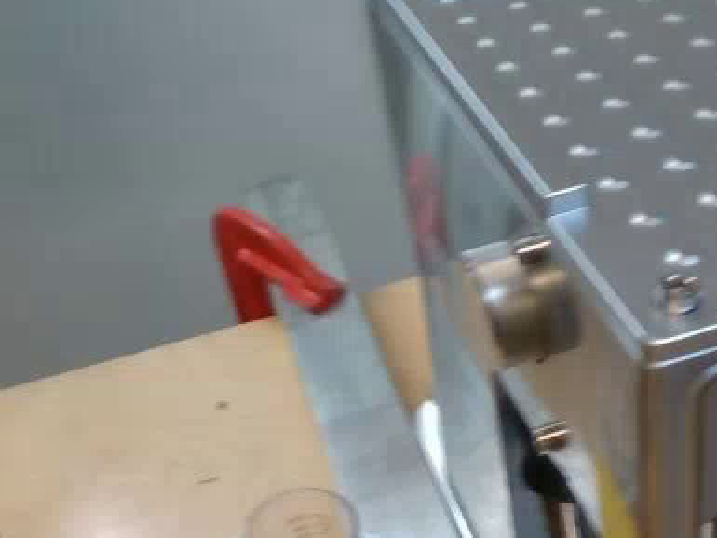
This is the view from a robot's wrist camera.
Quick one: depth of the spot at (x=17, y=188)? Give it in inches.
52.5
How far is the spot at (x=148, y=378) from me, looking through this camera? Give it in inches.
30.2
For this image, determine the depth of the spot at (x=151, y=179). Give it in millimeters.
1366
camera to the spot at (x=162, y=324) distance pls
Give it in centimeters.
148.3
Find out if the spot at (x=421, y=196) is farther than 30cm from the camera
yes
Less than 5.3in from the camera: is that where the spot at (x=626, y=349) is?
no
